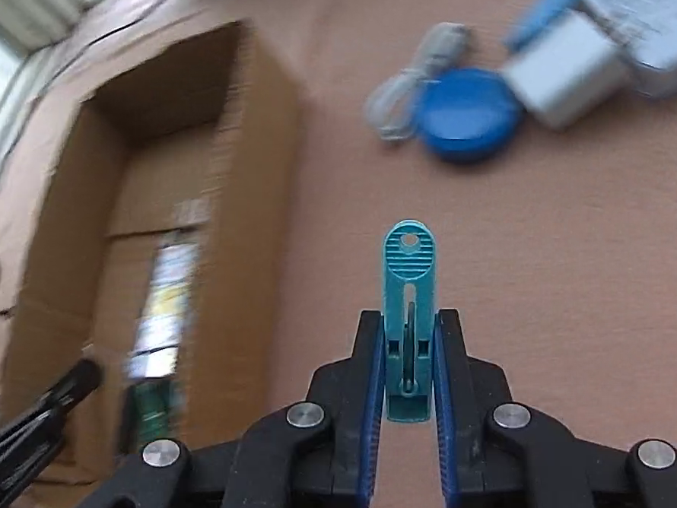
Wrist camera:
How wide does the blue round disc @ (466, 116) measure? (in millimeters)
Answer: 49 mm
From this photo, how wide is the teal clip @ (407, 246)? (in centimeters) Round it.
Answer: 1 cm
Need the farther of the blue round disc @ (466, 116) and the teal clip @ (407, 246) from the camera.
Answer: the blue round disc
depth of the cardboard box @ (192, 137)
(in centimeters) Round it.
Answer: 30 cm
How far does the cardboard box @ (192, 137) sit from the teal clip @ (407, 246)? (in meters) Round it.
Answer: 0.25 m
